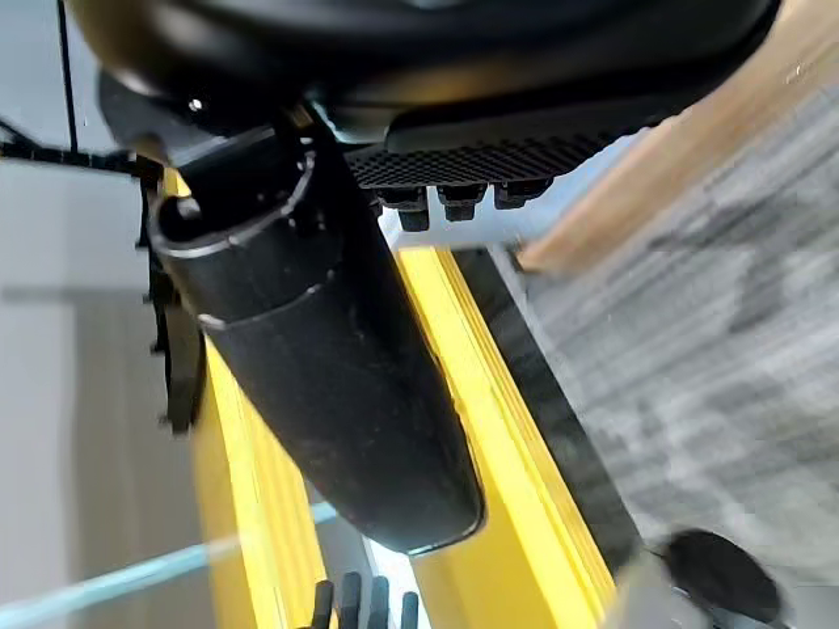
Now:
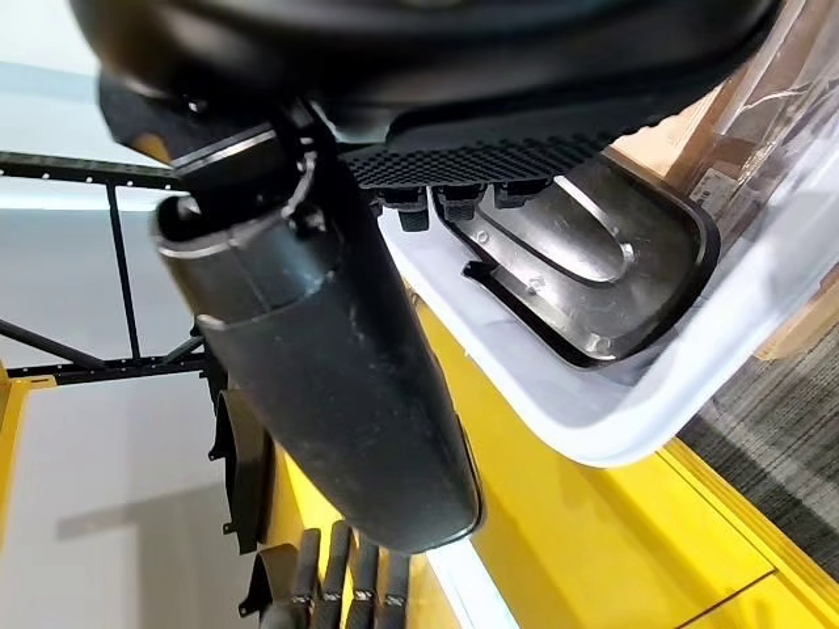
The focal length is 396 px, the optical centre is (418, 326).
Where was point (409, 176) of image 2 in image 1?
on the gripper
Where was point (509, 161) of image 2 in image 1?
on the gripper
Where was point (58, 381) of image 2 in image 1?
[15, 158]
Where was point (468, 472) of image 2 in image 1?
on the gripper
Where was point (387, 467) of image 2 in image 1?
on the gripper
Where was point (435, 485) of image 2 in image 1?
on the gripper
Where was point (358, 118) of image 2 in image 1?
on the gripper
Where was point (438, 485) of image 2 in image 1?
on the gripper
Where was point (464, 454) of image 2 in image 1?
on the gripper
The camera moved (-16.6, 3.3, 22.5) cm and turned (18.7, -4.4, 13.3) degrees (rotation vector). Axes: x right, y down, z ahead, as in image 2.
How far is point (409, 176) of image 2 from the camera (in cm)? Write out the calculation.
In image 1: it moves with the camera, so can't triangulate
Depth by eye ~ 7.5 cm
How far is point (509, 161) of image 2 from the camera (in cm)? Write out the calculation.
In image 1: it moves with the camera, so can't triangulate
Depth by eye ~ 6.7 cm
